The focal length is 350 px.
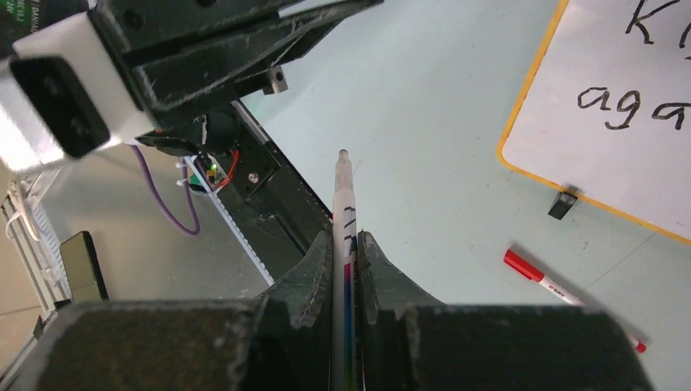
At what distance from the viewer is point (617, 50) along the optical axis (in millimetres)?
238

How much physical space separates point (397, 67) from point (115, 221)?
1.789 feet

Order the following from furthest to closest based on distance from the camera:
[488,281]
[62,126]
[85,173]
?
[85,173] → [488,281] → [62,126]

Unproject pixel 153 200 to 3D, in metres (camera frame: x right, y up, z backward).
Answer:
(-0.323, -0.006, -0.578)

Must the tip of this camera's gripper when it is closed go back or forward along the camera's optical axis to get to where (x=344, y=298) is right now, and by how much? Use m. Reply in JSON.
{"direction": "back", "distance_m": 0.041}

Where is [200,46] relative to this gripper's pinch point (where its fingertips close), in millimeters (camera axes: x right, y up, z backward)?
(-71, 90, -19)

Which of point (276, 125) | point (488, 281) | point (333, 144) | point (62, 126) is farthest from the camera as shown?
point (276, 125)

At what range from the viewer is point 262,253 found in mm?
485

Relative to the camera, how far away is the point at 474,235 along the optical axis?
1.261ft

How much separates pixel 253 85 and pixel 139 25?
7.6cm

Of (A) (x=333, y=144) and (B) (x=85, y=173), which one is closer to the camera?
(A) (x=333, y=144)

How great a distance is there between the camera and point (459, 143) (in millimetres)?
394

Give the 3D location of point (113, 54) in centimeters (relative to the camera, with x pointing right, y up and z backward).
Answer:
(-10.9, 6.7, -16.1)

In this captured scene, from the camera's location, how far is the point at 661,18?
21.6 centimetres

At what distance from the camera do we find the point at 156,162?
577mm

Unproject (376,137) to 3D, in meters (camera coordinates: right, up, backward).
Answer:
(0.034, 0.074, -0.433)

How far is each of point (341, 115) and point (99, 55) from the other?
314mm

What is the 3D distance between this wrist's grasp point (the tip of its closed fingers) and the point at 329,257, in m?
0.037

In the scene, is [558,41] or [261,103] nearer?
[558,41]

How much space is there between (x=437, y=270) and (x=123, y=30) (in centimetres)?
35.4

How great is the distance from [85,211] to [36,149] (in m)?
0.632

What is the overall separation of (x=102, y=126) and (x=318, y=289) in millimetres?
149

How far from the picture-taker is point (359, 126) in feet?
1.451

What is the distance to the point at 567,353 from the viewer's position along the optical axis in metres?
0.031

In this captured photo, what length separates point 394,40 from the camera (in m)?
0.428

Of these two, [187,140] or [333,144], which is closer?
[187,140]

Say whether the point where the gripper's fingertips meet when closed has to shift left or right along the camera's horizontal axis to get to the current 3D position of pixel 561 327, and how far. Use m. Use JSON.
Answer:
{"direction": "right", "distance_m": 0.021}
